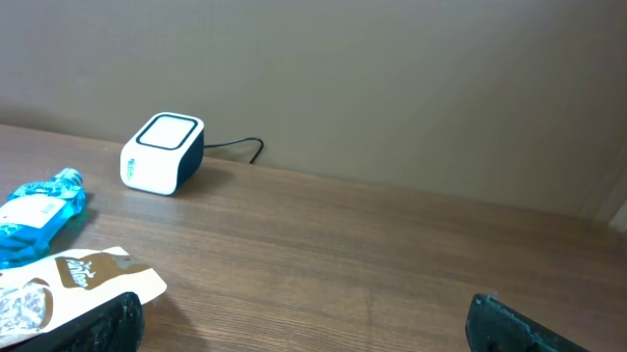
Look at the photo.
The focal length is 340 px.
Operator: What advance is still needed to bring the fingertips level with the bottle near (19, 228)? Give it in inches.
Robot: 8.2 in
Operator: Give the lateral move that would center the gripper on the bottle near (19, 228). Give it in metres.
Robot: left 0.285 m
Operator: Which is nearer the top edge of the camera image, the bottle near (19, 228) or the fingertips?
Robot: the bottle near (19, 228)
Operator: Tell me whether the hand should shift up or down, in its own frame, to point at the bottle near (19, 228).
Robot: down
